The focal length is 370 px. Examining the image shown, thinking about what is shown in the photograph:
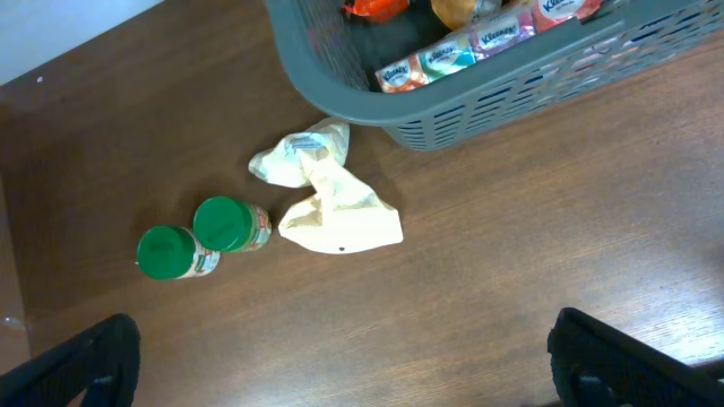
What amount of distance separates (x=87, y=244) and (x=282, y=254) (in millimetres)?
332

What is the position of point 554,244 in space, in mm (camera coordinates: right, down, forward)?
(225, 48, 431)

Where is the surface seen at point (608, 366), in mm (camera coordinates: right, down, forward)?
(50, 33, 74)

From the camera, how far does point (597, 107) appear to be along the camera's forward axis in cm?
43.9

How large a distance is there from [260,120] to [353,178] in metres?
0.185

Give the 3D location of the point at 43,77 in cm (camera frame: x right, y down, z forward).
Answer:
(-56.1, -22.2, 63.7)

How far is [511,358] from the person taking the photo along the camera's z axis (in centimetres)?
42.6

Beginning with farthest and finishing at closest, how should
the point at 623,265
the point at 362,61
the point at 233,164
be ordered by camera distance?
the point at 233,164
the point at 362,61
the point at 623,265

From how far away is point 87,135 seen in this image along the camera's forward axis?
1.971ft

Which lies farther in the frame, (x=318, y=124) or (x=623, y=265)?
(x=318, y=124)

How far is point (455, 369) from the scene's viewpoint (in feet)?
1.436

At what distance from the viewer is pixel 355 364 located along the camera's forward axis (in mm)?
463

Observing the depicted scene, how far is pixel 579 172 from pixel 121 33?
73.3 centimetres

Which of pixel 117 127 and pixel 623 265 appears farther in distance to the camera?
pixel 117 127

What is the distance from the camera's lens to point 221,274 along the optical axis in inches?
20.39

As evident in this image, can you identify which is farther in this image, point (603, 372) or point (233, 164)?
point (233, 164)

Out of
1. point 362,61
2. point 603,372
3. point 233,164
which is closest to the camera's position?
point 603,372

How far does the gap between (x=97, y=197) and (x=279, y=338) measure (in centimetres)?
37.8

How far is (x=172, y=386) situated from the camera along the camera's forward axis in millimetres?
513

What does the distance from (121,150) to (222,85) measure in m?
0.198

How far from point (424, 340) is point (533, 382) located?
5.09 inches

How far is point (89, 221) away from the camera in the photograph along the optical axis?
22.76 inches

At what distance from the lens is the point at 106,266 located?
561 mm
